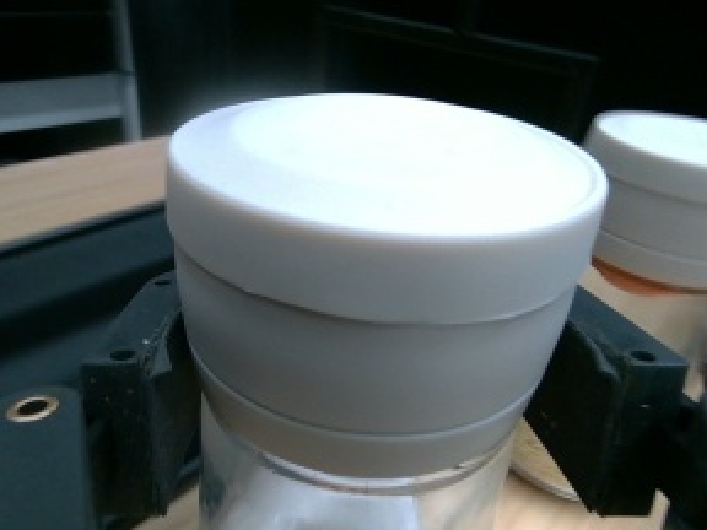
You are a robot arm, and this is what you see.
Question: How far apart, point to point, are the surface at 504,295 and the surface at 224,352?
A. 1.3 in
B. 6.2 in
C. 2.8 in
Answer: A. 1.3 in

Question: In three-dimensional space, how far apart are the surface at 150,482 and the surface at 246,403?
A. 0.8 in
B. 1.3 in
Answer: A. 0.8 in

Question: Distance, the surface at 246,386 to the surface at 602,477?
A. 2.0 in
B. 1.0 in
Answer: A. 2.0 in

